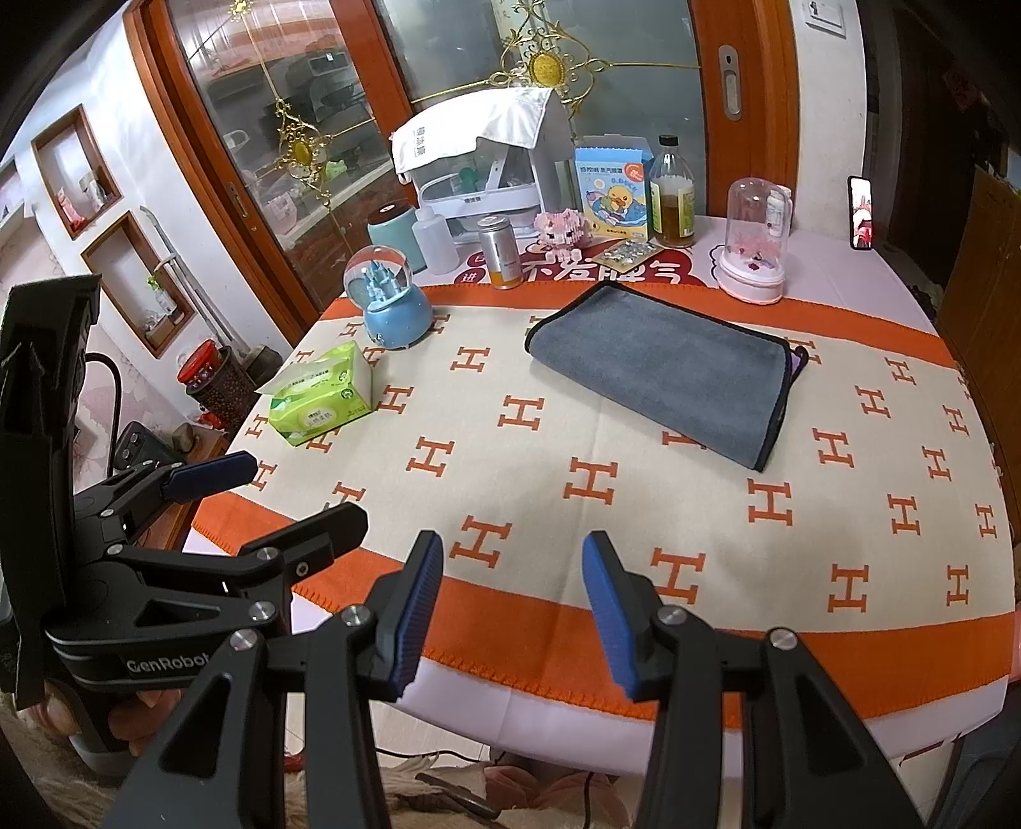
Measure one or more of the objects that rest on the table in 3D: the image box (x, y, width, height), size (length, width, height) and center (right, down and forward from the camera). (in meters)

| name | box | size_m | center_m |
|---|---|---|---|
| gray cloth | [525, 282, 272, 189] | [0.291, 0.190, 0.030] | [0.182, -0.071, 0.416] |

